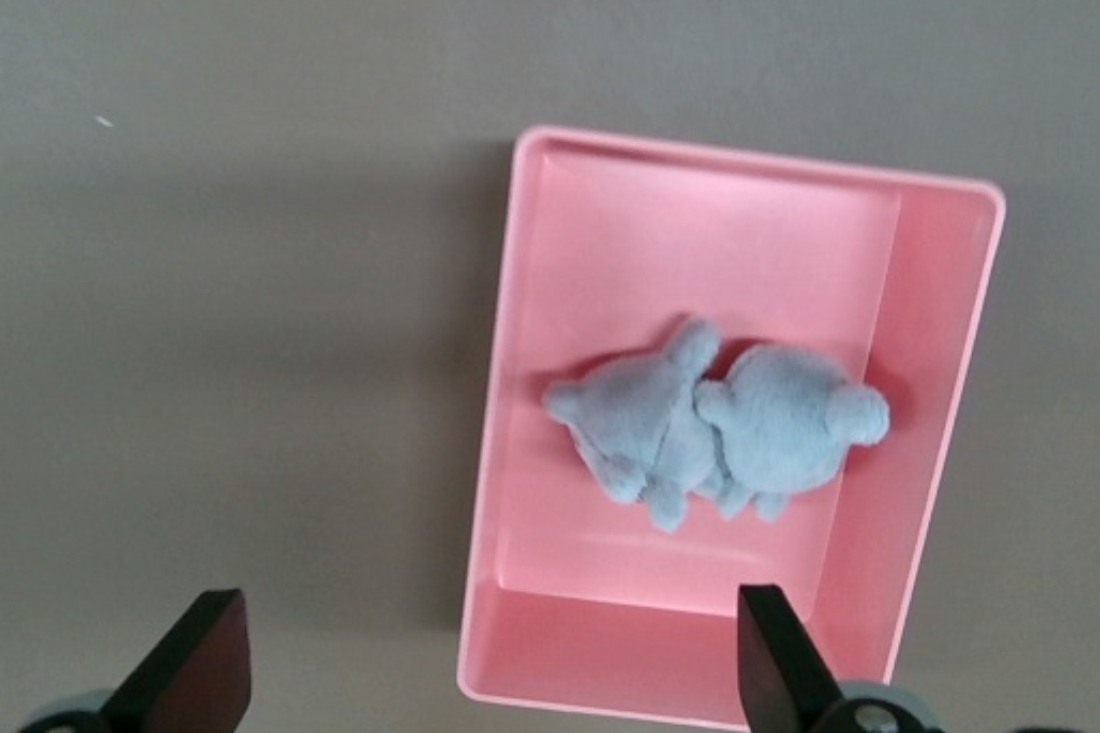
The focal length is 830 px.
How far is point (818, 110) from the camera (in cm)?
48.3
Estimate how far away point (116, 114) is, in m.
0.49
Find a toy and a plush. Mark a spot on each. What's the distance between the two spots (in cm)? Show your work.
Toy: at (788, 414), depth ≈ 45.4 cm
Plush: at (644, 444), depth ≈ 45.6 cm
Difference in the image plane ≈ 8.0 cm
Depth difference = 45.6 - 45.4 = 0.2 cm
Total distance = √(difference in the image plane² + depth difference²) = √(8.0² + 0.2²) = 8.0 cm
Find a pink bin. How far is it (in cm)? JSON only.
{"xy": [597, 611], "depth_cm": 54.8}
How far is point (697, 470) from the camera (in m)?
0.47
